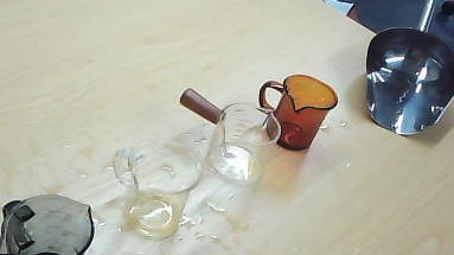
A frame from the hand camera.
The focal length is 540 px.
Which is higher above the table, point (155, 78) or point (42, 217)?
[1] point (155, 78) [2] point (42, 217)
2
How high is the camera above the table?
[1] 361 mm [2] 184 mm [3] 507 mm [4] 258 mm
1
